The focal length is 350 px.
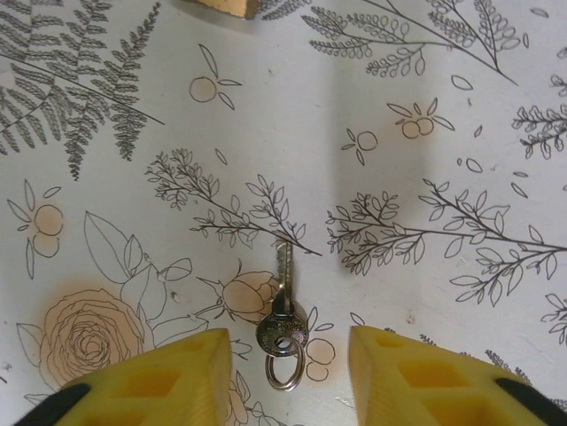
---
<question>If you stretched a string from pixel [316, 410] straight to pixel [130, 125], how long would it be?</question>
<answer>10.6cm</answer>
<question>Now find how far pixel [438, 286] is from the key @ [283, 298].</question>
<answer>4.5cm</answer>
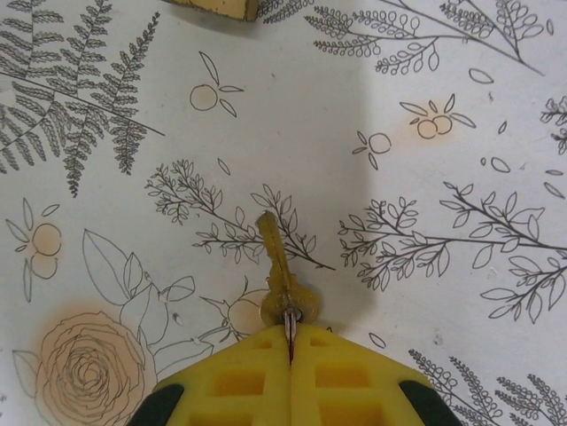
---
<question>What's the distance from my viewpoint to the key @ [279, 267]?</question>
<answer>9.5cm</answer>
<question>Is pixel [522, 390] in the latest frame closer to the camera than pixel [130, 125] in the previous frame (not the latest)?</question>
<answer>Yep</answer>
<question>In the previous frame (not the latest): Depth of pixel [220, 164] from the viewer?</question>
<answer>10.6cm</answer>
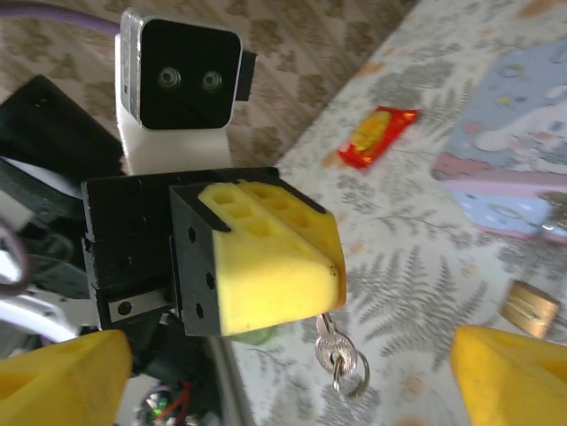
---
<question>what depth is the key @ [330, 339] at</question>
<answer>10.8cm</answer>
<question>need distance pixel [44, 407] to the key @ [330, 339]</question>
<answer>7.3cm</answer>
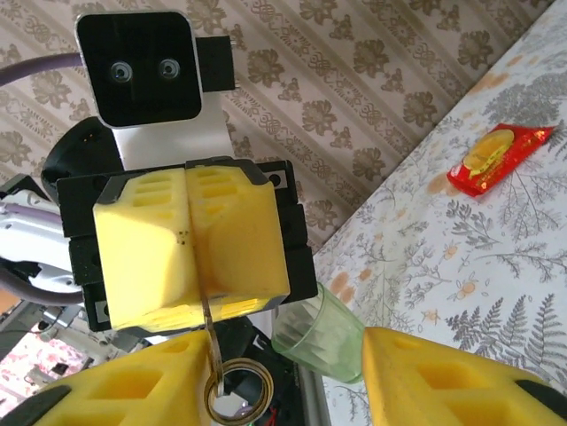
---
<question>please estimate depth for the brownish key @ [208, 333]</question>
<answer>8.5cm</answer>
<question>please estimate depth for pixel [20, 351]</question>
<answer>351.4cm</answer>
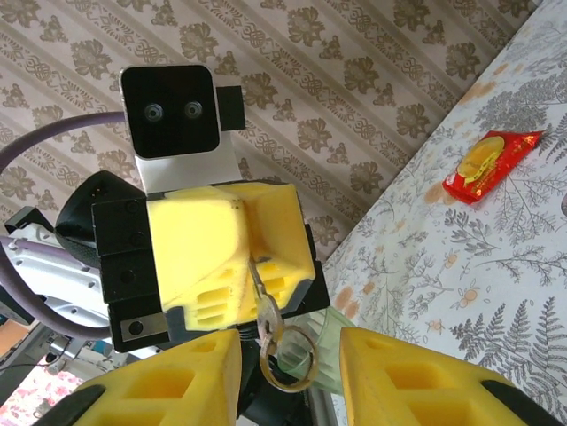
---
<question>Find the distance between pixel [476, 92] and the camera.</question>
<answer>56.4cm</answer>
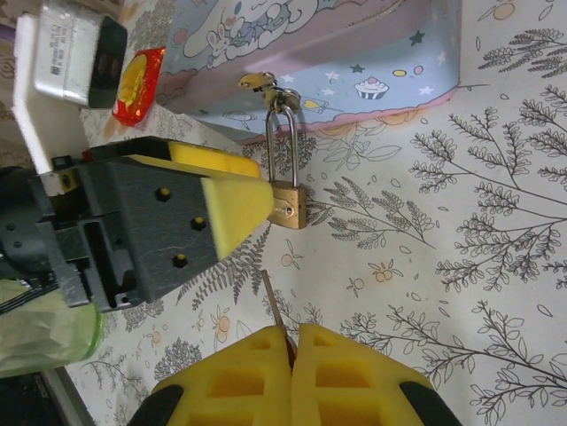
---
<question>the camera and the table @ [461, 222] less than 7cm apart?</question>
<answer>Nope</answer>
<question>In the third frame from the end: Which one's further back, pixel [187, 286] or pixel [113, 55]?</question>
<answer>Pixel [113, 55]</answer>
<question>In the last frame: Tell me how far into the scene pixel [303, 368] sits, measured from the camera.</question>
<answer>6.8cm</answer>
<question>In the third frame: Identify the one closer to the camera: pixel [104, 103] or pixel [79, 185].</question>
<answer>Pixel [79, 185]</answer>
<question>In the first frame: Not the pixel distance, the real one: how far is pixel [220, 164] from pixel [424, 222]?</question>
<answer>6.3cm</answer>
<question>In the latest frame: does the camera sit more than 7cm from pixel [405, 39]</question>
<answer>Yep</answer>
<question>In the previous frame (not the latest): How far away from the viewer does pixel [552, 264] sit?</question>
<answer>27.4cm</answer>
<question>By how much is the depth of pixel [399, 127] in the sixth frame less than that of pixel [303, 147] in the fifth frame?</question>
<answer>48.8cm</answer>
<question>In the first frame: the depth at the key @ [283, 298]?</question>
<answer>10.4cm</answer>
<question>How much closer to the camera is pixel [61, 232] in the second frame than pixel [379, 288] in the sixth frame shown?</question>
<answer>7.1cm</answer>
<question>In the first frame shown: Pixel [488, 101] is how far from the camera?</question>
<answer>9.7cm</answer>
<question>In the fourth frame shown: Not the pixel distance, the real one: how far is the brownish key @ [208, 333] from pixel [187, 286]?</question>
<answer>1.8cm</answer>
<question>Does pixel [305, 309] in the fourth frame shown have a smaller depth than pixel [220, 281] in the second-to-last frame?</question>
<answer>Nope</answer>
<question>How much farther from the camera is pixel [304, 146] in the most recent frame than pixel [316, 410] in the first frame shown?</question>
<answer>13.1cm</answer>
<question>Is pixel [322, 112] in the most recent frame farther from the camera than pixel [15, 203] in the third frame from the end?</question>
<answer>Nope</answer>
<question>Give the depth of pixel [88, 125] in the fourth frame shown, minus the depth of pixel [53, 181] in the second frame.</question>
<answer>10.4cm</answer>
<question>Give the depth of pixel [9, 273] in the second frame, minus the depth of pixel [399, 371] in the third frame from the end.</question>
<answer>3.7cm</answer>
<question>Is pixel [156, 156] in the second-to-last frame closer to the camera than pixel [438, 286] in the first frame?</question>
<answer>Nope</answer>
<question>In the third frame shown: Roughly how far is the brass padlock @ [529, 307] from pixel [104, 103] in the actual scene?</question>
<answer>66.1cm</answer>
